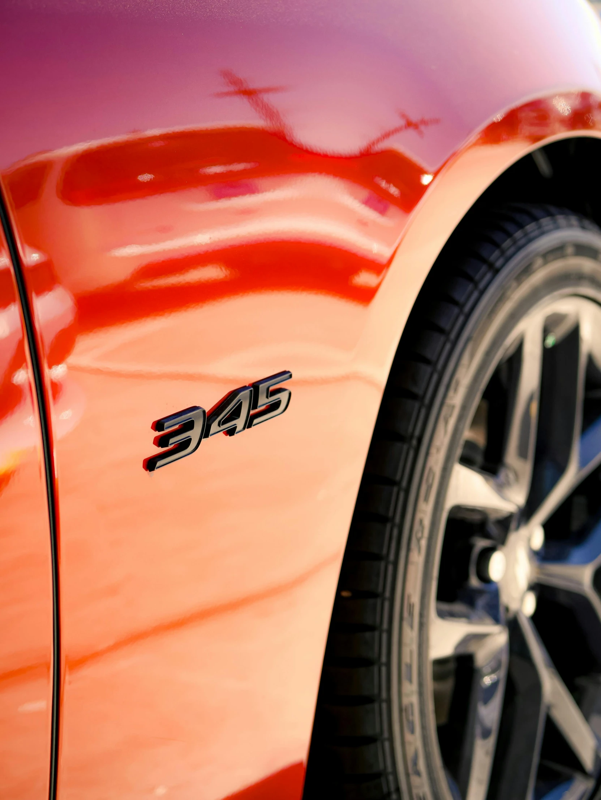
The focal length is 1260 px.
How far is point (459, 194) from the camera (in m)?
0.904
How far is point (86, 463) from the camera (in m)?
0.712
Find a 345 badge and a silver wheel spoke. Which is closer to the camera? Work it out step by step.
345 badge: at (218, 419), depth ≈ 76.3 cm
Silver wheel spoke: at (573, 414), depth ≈ 116.8 cm
Compare the depths: 76.3 < 116.8
Answer: 345 badge
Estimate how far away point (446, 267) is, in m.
0.987
